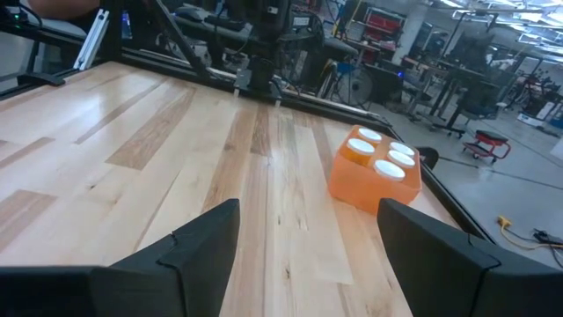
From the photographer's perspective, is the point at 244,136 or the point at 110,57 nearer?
the point at 244,136

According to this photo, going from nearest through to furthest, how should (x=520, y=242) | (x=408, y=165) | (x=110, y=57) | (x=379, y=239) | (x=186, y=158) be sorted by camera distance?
(x=379, y=239)
(x=186, y=158)
(x=408, y=165)
(x=110, y=57)
(x=520, y=242)

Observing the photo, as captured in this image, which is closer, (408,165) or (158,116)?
(408,165)

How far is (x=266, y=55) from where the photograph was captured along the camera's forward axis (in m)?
0.696

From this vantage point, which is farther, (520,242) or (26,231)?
(520,242)

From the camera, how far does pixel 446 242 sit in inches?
2.71

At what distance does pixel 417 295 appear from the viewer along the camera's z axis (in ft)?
0.265

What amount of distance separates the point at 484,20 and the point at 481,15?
85mm

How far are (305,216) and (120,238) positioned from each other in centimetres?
21.5

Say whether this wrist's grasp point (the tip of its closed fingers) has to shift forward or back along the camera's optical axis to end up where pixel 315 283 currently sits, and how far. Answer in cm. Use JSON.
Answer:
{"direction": "forward", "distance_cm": 18.0}

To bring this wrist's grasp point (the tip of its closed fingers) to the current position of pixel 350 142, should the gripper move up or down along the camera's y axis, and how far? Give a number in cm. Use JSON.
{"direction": "up", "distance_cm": 4.7}

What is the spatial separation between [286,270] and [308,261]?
0.031 meters

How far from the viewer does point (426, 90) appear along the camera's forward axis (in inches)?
172.34

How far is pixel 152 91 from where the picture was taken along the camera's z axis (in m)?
0.594

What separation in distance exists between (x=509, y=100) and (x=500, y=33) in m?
1.034

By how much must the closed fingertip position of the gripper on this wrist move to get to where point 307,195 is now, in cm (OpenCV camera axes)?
(2.8, 3.4, 31.6)

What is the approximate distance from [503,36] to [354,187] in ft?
16.917

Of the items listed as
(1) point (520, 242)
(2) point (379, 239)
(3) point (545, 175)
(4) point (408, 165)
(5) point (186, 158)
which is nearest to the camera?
(2) point (379, 239)

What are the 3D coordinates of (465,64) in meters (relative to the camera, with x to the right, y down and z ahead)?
(2.756, -1.415, 4.232)

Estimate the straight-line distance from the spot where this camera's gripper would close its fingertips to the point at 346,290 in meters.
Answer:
0.224

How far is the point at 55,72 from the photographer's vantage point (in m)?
0.560

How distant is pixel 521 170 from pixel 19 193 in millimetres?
5376

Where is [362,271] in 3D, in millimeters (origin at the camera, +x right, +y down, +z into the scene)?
(92, 127, 322)

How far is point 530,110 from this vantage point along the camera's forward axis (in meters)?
4.429

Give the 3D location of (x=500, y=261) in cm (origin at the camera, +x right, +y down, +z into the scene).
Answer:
(4.6, 2.2, 6.0)

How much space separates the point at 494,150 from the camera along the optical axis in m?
4.270

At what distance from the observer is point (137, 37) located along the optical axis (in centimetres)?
73.5
